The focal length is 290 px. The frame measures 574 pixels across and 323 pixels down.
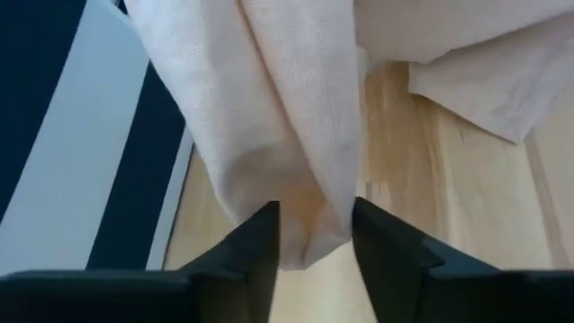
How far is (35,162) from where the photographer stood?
192 mm

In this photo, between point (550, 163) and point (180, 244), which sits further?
point (180, 244)

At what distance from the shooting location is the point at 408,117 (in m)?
0.23

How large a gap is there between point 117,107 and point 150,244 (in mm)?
137

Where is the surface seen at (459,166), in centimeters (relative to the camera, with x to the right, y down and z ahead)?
(12.0, 0.1, 20.3)

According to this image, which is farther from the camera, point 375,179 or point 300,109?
point 375,179

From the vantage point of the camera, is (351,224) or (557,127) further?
(557,127)

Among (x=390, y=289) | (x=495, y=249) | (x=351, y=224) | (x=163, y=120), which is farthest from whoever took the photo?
(x=163, y=120)

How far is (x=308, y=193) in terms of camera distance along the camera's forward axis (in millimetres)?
103

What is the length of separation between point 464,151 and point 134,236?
288mm

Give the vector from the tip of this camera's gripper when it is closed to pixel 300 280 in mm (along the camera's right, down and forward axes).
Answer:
(-1, 74, 123)

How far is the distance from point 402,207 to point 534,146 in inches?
3.59

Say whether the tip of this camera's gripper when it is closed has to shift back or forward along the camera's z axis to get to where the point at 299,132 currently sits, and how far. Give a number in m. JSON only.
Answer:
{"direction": "back", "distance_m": 0.021}

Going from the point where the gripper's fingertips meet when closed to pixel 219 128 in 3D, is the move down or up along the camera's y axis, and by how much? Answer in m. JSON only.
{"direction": "up", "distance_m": 0.031}

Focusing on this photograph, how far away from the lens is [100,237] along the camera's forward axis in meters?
0.24

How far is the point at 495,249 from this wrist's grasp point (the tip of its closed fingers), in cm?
14.0

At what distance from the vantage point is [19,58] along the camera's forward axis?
0.18 m

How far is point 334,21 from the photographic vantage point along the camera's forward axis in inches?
3.01

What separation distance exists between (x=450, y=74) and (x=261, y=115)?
19.8 centimetres

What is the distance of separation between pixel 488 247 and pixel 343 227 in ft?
0.46

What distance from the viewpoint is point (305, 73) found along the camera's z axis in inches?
3.15

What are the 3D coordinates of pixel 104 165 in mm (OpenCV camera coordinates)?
(-153, 1, 238)

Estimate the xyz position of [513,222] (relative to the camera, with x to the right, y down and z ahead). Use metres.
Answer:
(0.139, 0.036, 0.178)

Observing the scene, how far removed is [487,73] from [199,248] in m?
0.30

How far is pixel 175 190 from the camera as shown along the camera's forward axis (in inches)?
12.58

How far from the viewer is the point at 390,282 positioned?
0.07m

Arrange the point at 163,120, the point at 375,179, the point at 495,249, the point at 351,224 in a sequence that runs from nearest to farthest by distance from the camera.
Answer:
the point at 351,224 < the point at 495,249 < the point at 375,179 < the point at 163,120
